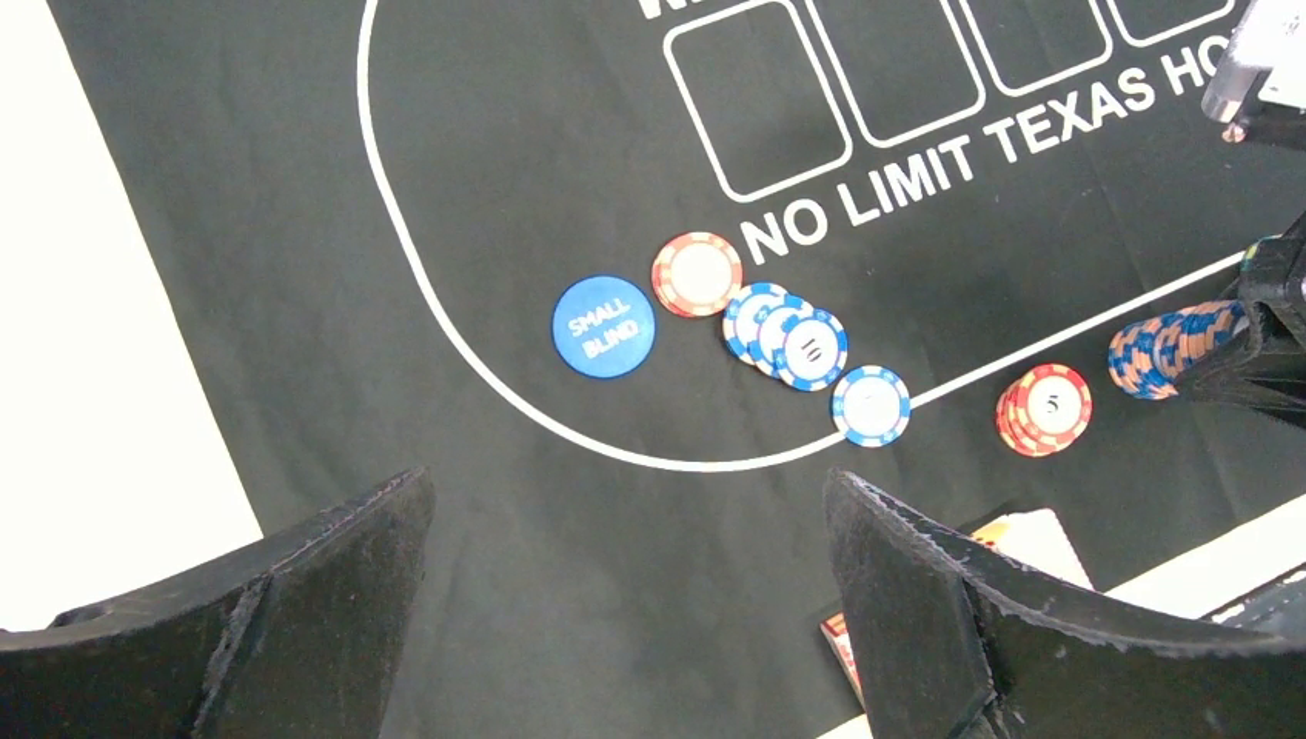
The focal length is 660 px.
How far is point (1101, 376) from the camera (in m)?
0.341
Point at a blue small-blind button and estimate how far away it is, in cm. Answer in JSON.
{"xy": [604, 327], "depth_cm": 31.5}
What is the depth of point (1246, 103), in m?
0.178
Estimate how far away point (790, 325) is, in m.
0.315
